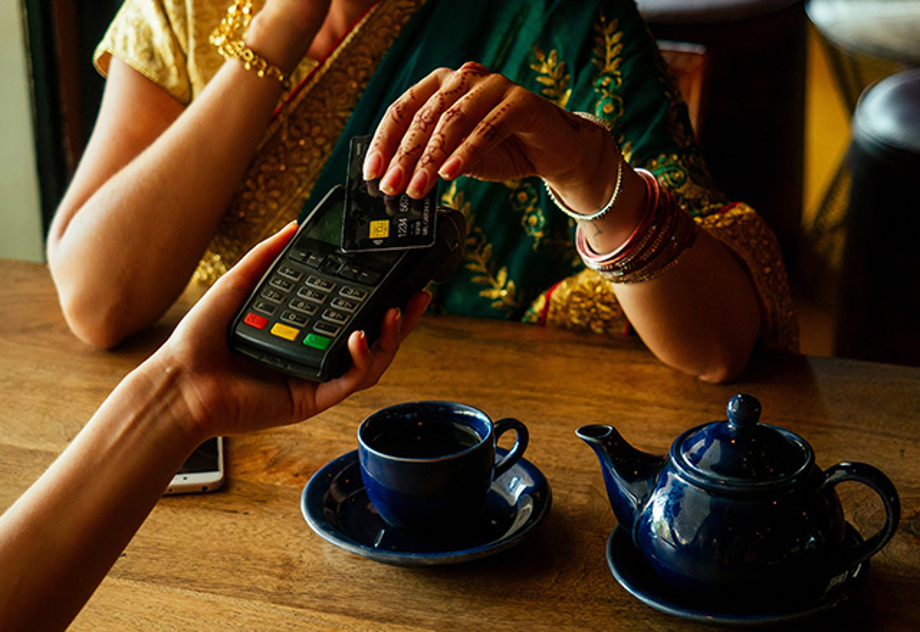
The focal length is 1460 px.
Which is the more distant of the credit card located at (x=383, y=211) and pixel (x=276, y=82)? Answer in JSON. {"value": "pixel (x=276, y=82)"}
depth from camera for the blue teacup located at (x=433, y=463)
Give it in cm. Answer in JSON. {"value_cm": 88.4}
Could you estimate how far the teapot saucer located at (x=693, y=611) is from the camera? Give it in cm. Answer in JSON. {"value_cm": 84.8}
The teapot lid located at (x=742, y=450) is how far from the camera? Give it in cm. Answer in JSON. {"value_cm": 84.3}
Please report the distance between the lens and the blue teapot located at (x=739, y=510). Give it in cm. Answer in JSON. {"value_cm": 83.2}
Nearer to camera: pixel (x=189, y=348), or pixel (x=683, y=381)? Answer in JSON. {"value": "pixel (x=189, y=348)"}
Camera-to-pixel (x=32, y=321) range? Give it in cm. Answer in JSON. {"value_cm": 133.8}
